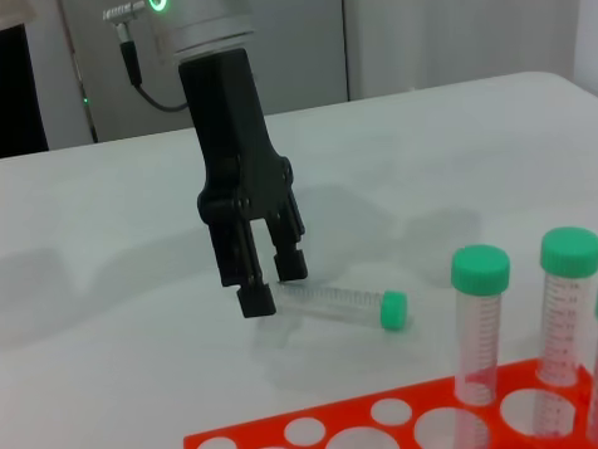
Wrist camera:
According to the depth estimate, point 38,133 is 148.4 cm from the camera.
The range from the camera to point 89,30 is 203.9 cm.
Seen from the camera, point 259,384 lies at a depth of 42.6 cm.
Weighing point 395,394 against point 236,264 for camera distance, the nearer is point 395,394.
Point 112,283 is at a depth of 52.3 cm.
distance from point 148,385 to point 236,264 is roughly 8.5 cm
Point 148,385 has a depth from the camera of 43.0 cm.
